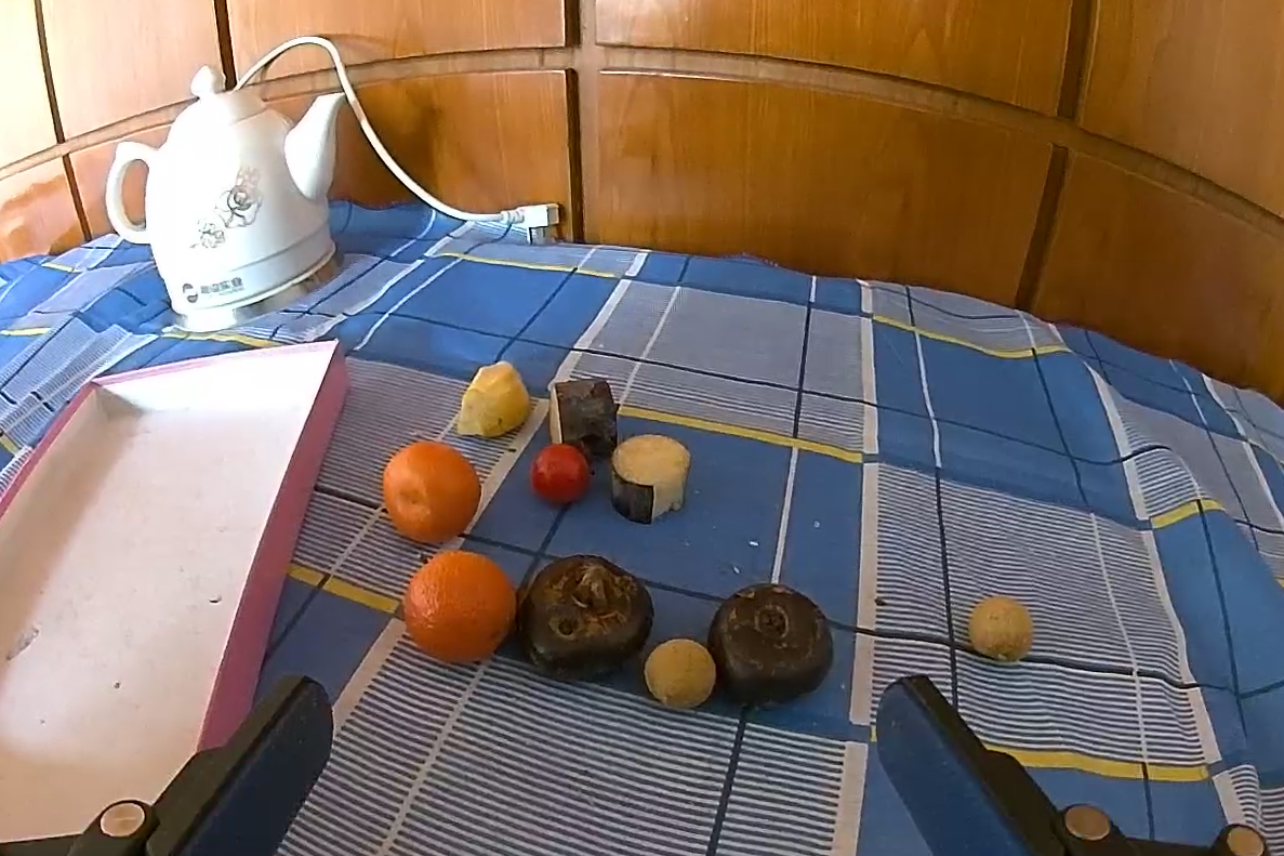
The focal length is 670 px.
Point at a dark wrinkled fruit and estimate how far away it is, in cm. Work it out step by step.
Position in the image: (583, 621)
Endpoints: (528, 585), (637, 652)
Span in the image = √((637 − 528)² + (652 − 585)²) = 128 px
True span ≈ 4.5 cm
Distance from the camera = focal length × true span ÷ span in the image = 670 × 4.5 ÷ 128 = 23.6 cm
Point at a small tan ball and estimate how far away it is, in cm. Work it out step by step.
Position in the image: (679, 670)
Endpoints: (645, 673), (715, 673)
Span in the image = 715 − 645 = 70 px
True span ≈ 2.3 cm
Distance from the camera = focal length × true span ÷ span in the image = 670 × 2.3 ÷ 70 = 22.0 cm
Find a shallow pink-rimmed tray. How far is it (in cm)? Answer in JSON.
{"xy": [120, 582], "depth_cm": 24.8}
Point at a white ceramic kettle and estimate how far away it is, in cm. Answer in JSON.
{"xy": [235, 225], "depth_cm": 40.1}
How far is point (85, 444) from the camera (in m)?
0.323
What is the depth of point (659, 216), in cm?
52.5
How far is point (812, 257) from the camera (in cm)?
50.7
